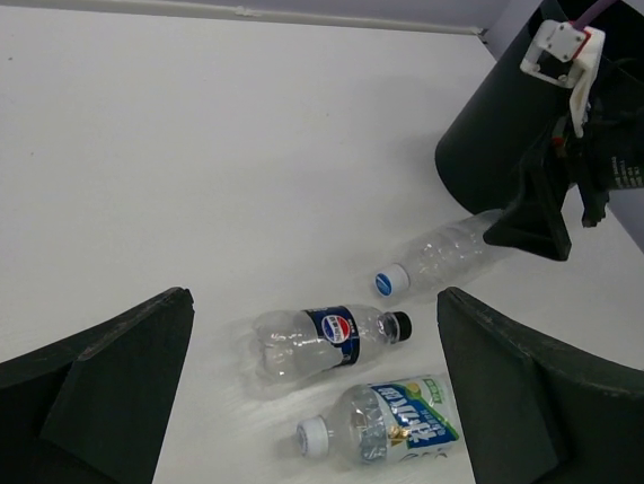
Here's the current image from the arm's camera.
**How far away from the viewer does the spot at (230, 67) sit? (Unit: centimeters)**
58.9

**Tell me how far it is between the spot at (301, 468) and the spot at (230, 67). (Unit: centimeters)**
48.8

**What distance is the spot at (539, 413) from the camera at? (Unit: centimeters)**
7.6

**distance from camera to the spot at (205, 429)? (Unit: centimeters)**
35.6

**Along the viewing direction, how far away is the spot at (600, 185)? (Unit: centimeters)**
33.0

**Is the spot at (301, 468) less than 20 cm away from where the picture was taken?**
No.

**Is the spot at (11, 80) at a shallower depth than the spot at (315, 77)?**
Yes.

